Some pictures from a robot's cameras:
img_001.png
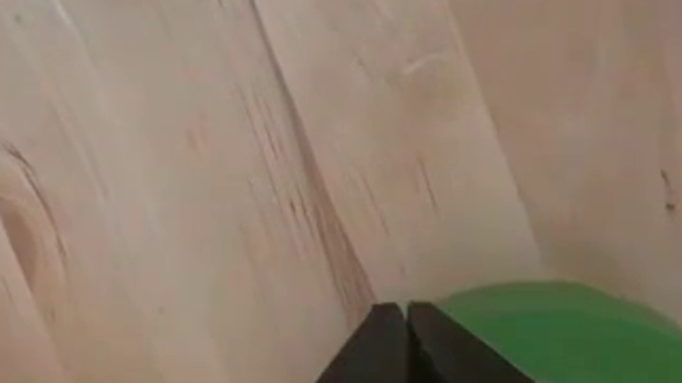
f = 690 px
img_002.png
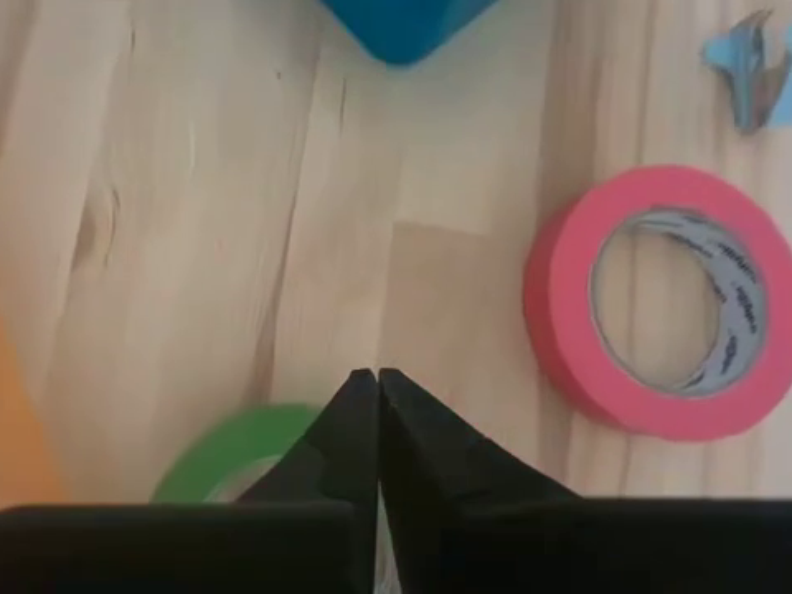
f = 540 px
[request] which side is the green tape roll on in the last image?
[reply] Left
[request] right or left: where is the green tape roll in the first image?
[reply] Right
